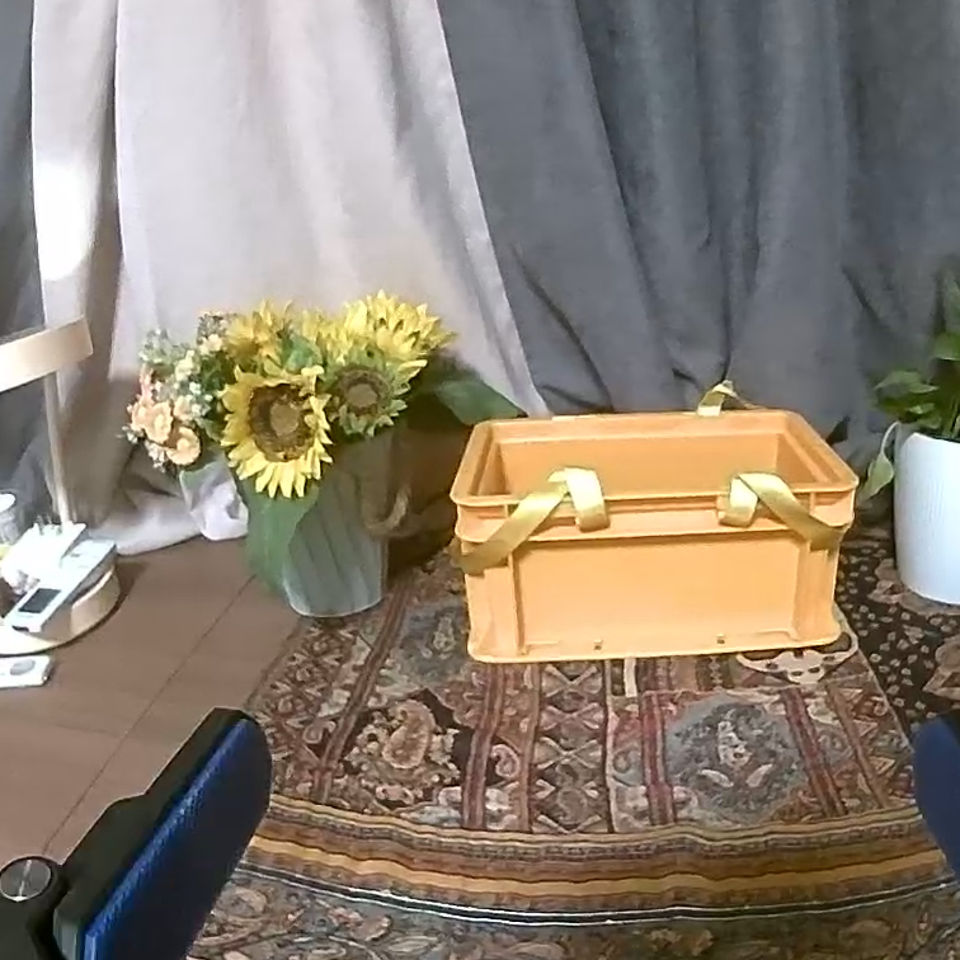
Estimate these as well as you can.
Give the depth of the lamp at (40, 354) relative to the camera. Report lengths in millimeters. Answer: 554 millimeters.
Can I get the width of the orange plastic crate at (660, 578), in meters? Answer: 0.283 meters.
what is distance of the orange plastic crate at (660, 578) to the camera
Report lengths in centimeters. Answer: 57.4 centimeters.
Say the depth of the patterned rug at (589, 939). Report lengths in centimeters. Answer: 35.6 centimeters.
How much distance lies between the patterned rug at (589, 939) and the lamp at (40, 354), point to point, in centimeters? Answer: 62.9 centimeters.
